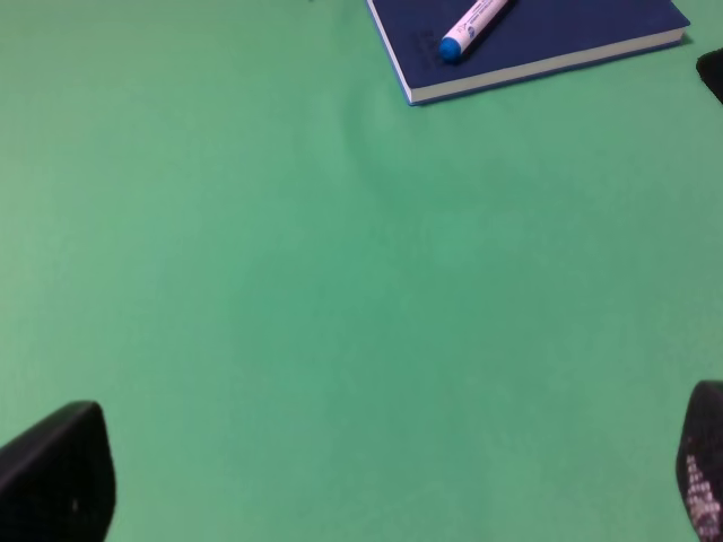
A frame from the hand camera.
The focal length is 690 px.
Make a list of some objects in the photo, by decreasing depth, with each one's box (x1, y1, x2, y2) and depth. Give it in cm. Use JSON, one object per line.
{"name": "dark blue book", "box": [367, 0, 689, 105], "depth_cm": 50.4}
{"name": "black object", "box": [696, 49, 723, 103], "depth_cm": 49.3}
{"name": "blue and white marker", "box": [439, 0, 508, 63], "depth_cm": 48.1}
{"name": "black object", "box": [0, 402, 115, 542], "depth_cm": 10.1}

